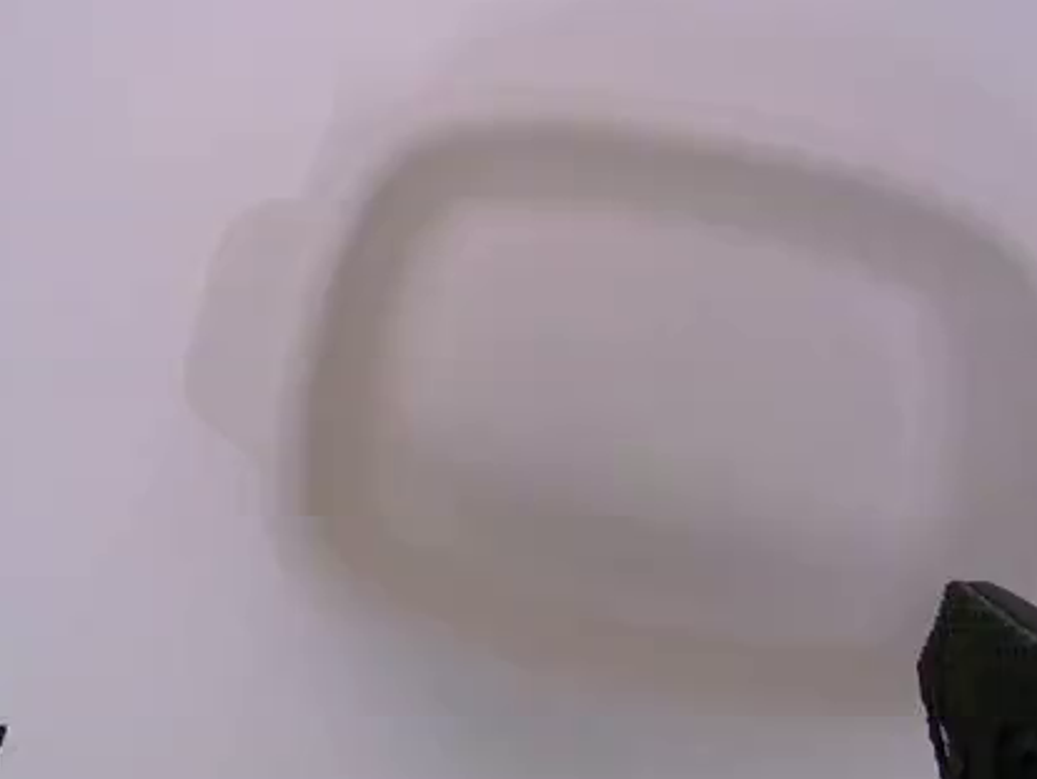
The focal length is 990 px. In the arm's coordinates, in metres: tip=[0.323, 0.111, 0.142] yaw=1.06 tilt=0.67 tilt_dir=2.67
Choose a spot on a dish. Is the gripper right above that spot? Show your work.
Dish: at (655, 389)
Spot straight below the gripper: (488, 555)
Gap right in the picture ~ 0.046 m
Gap up in the picture ~ 0.044 m
Picture right, in the arm's axes = (cos(yaw), sin(yaw)) = (cos(1.06), sin(1.06)) = (0.489, 0.872)
Picture up, in the arm's axes = (-sin(yaw), cos(yaw)) = (-0.872, 0.489)
Move = gap right * picture right + gap up * picture up = 0.046 * (0.489, 0.872) + 0.044 * (-0.872, 0.489) = (-0.016, 0.062) m
Goal = tip + move = (0.323, 0.111) + (-0.016, 0.062) = (0.307, 0.173) m
Distance to move = sqrt((-0.016)**2 + 0.062**2) = 0.064 m
Lined up (within 0.02 m)? 0.064 >= 0.02, so no
